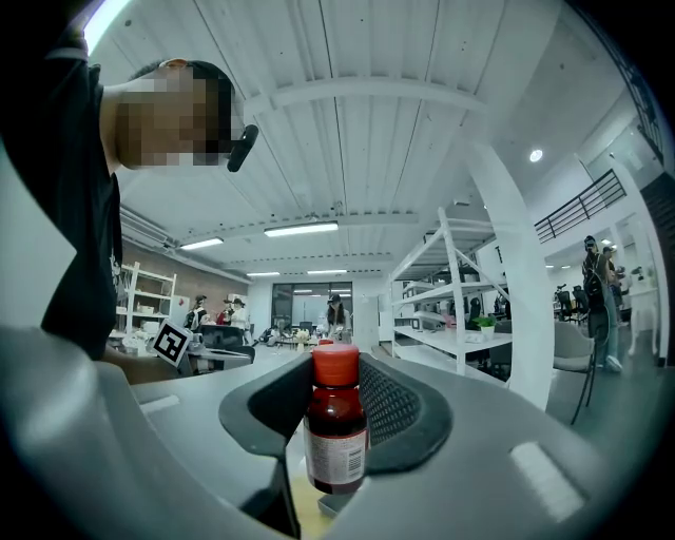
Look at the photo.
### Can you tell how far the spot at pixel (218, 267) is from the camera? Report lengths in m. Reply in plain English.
Approximately 4.40 m.

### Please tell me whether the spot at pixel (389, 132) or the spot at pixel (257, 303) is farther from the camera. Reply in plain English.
The spot at pixel (257, 303), by depth.

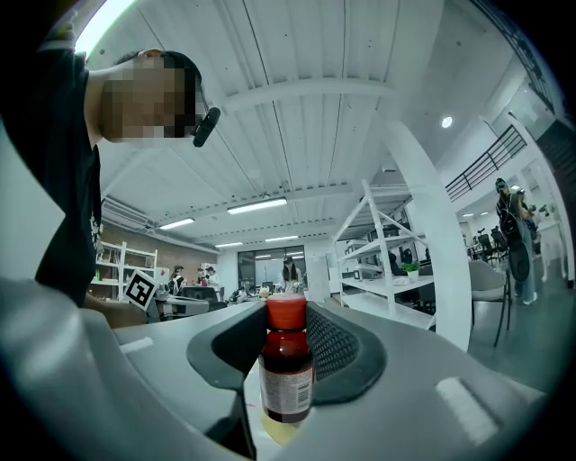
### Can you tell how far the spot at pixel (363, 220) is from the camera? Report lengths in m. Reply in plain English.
Approximately 1.75 m.

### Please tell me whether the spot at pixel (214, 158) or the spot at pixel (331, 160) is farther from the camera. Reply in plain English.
The spot at pixel (331, 160), by depth.

